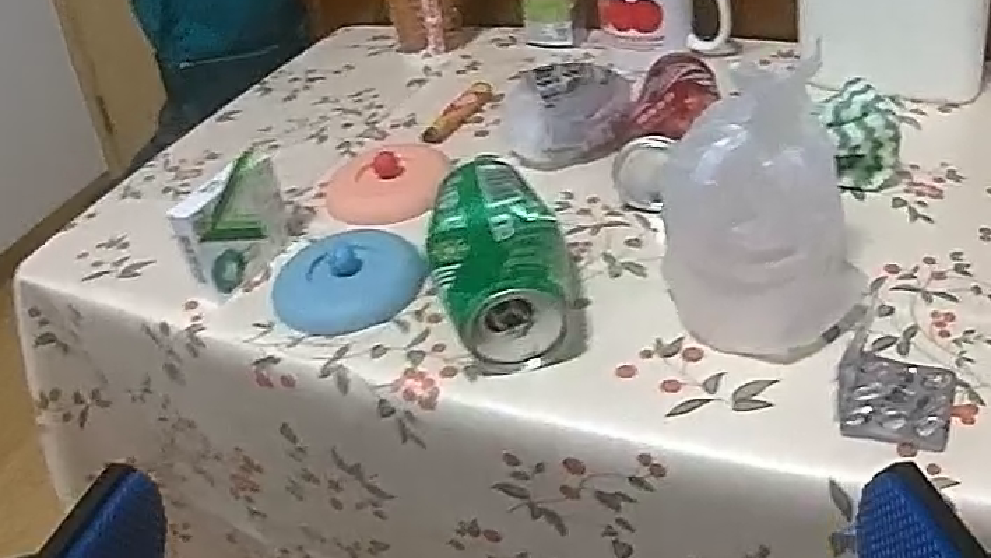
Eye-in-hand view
Were the two exactly the same model, which would appear tinier in this gripper's view, the foil blister pack or the pink lid at (x=385, y=185)?
A) the pink lid
B) the foil blister pack
A
After turning this image a quarter turn counterclockwise, is the foil blister pack below or above the pink lid at (x=385, y=185)?
A) below
B) above
B
If the foil blister pack were nudged slightly leftward in the image, would it get farther sideways from the pink lid at (x=385, y=185)?
A) yes
B) no
B
If a torch held at the camera lights two identical objects, which ends up lit more weakly, the foil blister pack or the pink lid at (x=385, y=185)?
A) the pink lid
B) the foil blister pack
A
If the small carton at (x=229, y=223) gets towed away from the middle of the image, which side goes last, right or left?
A) right
B) left
A
